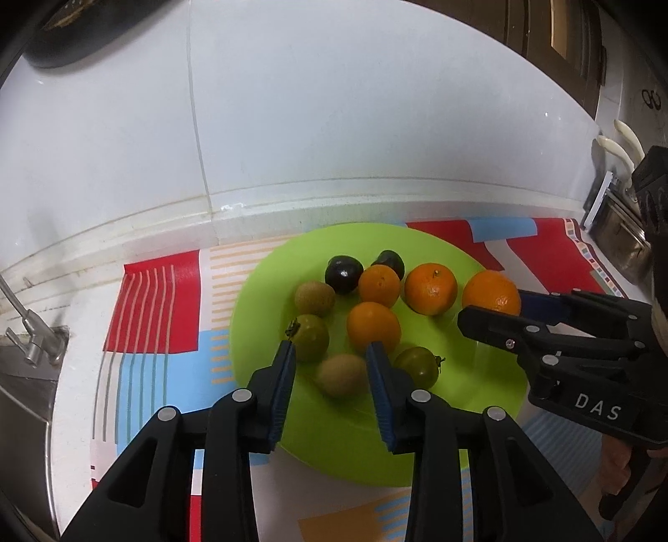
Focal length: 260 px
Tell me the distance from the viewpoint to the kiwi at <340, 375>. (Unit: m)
~0.132 m.
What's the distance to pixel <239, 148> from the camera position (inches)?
~7.1 in.
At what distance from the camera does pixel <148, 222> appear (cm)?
~19.5 cm.
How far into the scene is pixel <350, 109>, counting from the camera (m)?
~0.179 m.
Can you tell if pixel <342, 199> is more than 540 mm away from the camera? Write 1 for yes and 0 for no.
0
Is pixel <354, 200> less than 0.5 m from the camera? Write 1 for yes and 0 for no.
1
